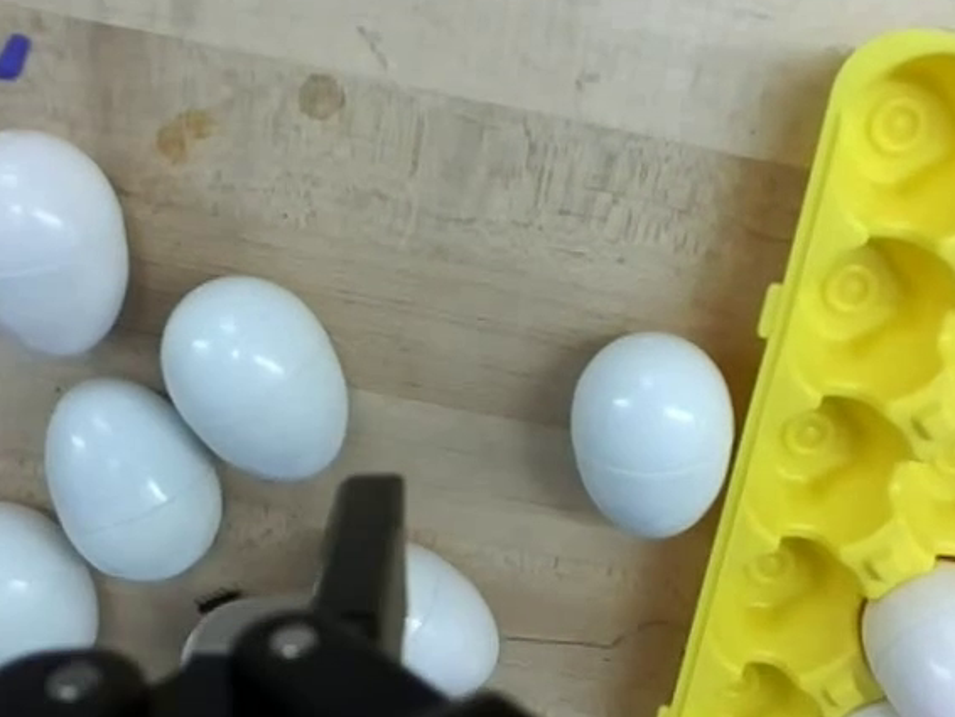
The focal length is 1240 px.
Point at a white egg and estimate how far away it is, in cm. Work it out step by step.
Pixel: (132, 479)
Endpoints: (62, 398), (190, 566)
Span in pixels = sqrt((190 - 62)**2 + (566 - 398)**2) = 211 px
Physical span ~ 6.0 cm
Distance from the camera = focal length * physical span / span in pixels = 1240 * 6.0 / 211 = 35.3 cm
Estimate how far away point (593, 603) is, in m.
0.405
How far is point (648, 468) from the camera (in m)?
0.334
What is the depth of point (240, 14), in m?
0.325
